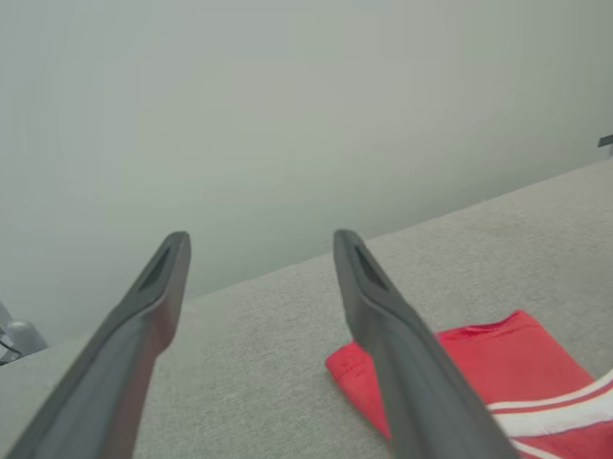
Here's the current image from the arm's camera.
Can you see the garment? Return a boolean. True
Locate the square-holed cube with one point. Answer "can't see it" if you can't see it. can't see it
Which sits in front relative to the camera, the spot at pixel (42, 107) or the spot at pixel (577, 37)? The spot at pixel (42, 107).
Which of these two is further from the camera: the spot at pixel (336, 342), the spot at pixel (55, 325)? The spot at pixel (55, 325).
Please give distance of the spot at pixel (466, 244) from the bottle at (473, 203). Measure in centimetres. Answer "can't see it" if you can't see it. can't see it
